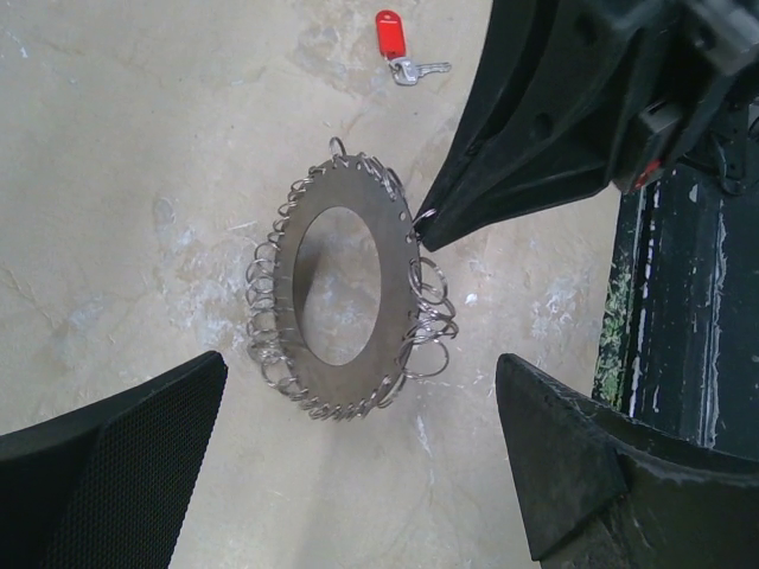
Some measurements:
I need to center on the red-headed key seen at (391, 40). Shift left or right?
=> Should be right.
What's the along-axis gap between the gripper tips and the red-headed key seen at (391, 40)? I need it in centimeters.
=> Approximately 32 cm.
